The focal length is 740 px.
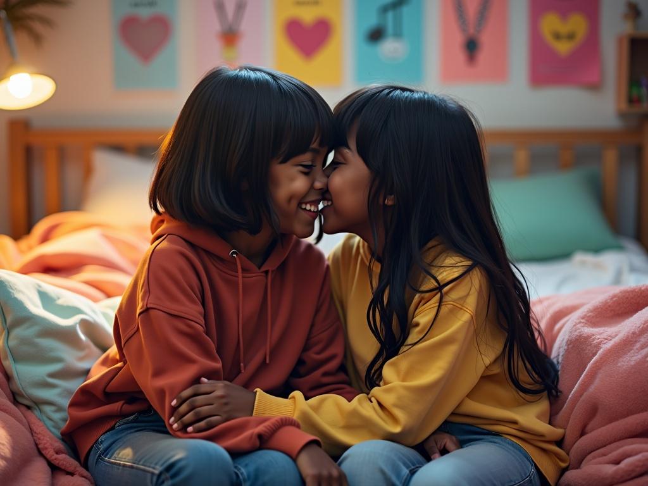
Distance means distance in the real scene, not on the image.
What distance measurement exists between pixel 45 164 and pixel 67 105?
22 cm

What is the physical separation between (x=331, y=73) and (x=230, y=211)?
4.93 ft

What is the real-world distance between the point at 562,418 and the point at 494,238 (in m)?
0.31

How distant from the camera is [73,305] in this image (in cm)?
131

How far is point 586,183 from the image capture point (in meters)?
2.42

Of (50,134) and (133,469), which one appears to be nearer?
(133,469)

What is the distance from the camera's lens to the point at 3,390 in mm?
1185

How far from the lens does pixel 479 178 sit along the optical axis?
4.09 feet

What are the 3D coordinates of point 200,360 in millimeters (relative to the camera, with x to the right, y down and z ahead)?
(-176, 167, 1053)

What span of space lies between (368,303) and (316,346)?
118 millimetres

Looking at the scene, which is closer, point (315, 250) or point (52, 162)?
point (315, 250)

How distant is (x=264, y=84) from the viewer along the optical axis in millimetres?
1186

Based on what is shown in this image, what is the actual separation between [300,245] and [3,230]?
1.74 meters

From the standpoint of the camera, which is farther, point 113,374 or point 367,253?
point 367,253

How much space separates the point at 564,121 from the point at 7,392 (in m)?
2.05

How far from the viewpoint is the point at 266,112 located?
1.17 m

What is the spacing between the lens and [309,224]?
4.06 ft

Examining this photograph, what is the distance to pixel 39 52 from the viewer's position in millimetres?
2561

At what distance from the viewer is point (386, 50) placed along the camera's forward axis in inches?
100

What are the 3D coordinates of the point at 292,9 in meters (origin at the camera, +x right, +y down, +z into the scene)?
(-0.11, -0.80, 2.55)

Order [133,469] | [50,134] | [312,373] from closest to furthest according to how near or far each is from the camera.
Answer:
[133,469], [312,373], [50,134]

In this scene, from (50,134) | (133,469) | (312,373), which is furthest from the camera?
(50,134)

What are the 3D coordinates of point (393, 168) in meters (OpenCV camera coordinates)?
(0.11, -0.12, 1.21)
